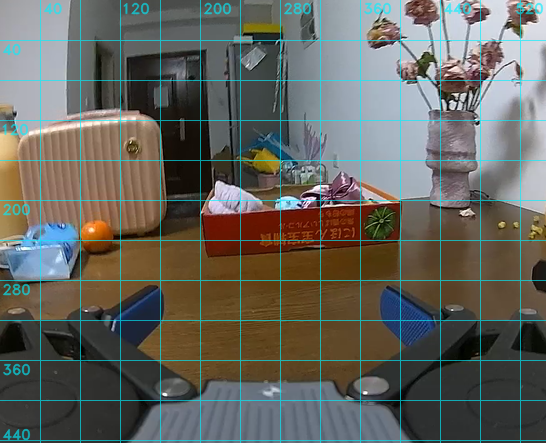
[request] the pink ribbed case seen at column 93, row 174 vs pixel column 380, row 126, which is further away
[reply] Pixel column 380, row 126, by depth.
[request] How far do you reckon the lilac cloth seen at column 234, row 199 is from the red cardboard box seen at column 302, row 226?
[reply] ~115 millimeters
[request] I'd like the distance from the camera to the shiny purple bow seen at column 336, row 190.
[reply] Estimated at 605 millimeters.
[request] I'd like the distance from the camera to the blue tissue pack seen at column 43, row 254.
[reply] The depth is 423 millimeters.
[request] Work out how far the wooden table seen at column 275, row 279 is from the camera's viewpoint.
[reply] 454 millimeters or so.
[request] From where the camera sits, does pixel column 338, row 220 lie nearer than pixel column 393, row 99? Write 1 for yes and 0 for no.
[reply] 1
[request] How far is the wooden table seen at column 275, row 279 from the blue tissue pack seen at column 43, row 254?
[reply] About 347 millimeters, straight-line.
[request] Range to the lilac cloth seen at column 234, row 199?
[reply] It's roughly 533 millimeters from the lens.
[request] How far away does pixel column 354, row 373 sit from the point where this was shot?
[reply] I'd estimate 262 millimeters.
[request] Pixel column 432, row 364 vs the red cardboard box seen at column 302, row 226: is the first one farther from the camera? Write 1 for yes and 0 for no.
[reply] 0
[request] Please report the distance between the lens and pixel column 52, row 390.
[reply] It's 51 millimeters away.
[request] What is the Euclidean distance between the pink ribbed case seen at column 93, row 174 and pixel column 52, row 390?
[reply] It comes to 623 millimeters.
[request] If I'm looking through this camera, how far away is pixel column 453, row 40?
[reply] That's 898 millimeters.
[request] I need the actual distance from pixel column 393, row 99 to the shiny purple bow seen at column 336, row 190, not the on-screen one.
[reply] I get 996 millimeters.
